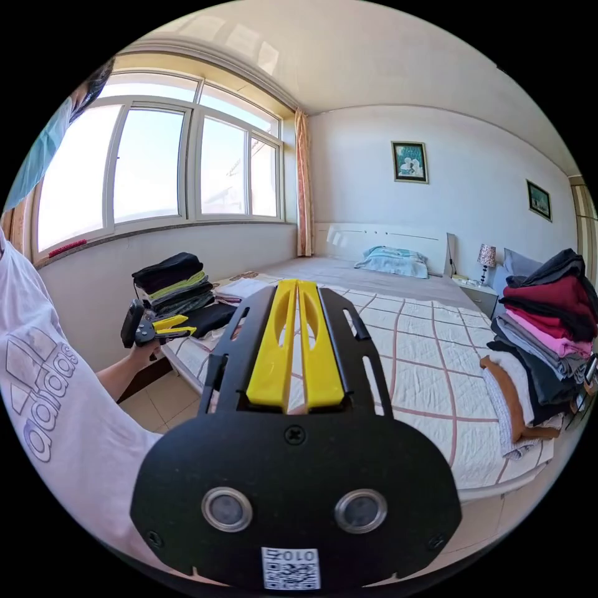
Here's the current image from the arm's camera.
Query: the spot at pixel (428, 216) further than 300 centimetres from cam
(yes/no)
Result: no
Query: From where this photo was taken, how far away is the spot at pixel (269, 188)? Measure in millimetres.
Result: 2162 millimetres
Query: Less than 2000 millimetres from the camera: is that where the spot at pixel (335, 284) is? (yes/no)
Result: yes
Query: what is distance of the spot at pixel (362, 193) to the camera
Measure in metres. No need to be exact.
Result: 2.10 metres
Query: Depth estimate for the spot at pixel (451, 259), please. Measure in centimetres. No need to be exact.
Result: 171 centimetres
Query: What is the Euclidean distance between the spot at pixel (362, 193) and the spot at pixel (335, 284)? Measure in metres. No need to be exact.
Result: 1.72 metres
